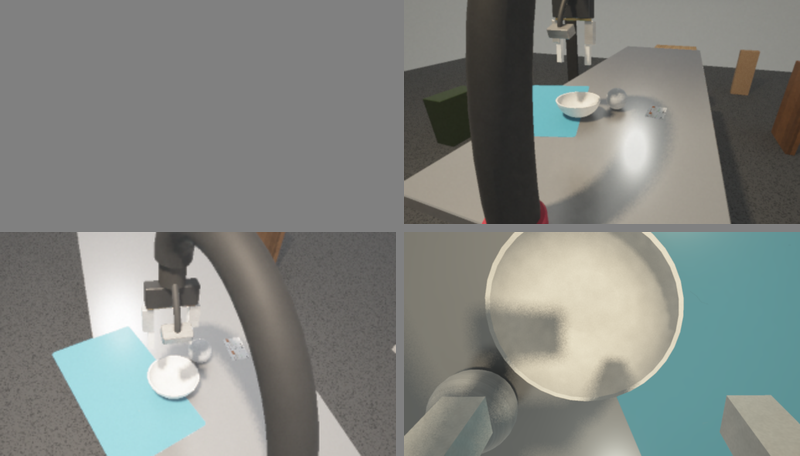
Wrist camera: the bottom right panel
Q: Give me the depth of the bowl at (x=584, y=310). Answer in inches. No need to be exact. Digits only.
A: 9
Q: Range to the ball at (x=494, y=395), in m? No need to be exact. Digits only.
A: 0.21
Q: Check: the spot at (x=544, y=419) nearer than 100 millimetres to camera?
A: no
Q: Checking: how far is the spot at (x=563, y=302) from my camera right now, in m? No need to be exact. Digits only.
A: 0.22
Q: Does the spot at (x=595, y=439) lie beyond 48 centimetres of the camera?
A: no
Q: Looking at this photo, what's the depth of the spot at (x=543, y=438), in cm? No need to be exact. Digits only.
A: 27
